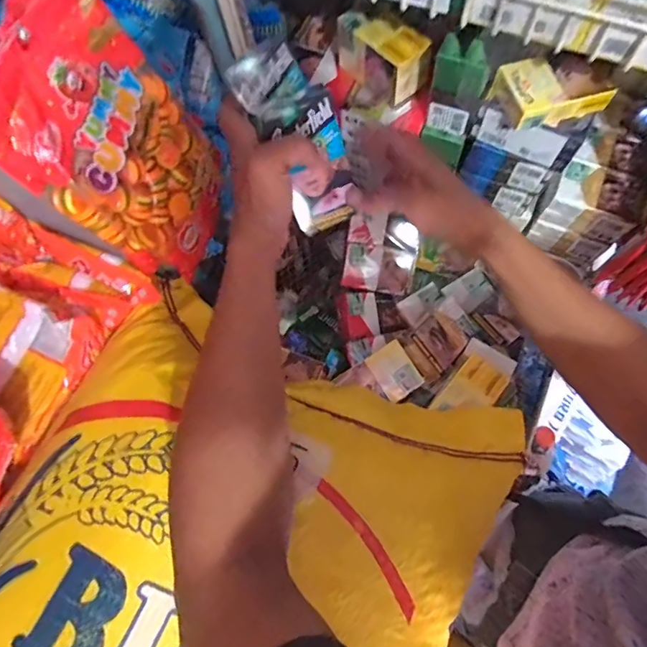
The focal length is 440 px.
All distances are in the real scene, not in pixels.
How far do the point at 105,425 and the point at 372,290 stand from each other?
0.329 metres

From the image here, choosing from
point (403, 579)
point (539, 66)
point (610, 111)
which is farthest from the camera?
point (610, 111)

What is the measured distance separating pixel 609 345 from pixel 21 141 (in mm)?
429

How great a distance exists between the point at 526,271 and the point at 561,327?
55mm

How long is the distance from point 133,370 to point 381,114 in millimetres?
353

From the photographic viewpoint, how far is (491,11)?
323 mm

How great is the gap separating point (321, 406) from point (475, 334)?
0.678 feet

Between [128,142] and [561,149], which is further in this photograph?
[561,149]

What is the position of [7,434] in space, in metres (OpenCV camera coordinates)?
(-0.233, 0.082, 0.337)

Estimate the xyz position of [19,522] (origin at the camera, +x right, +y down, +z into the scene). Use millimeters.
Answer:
(-206, 135, 311)

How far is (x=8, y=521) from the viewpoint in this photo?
1.037 feet

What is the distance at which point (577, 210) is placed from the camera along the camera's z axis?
1.543 feet

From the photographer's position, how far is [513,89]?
0.379 meters

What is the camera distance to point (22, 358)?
1.244 ft

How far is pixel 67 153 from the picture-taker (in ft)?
0.955

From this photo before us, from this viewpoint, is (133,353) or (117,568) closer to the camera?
(117,568)

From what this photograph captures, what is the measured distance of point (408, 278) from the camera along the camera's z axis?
1.786 feet

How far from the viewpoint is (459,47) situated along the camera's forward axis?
0.386 meters

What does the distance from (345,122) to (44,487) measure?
1.426 ft

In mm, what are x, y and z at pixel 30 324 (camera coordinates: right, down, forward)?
(-243, 1, 376)

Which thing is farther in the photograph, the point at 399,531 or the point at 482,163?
the point at 482,163

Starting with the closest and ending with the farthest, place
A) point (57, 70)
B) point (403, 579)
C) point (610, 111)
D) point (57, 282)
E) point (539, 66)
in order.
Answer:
point (57, 70)
point (403, 579)
point (539, 66)
point (57, 282)
point (610, 111)

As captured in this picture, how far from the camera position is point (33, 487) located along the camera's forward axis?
323 millimetres
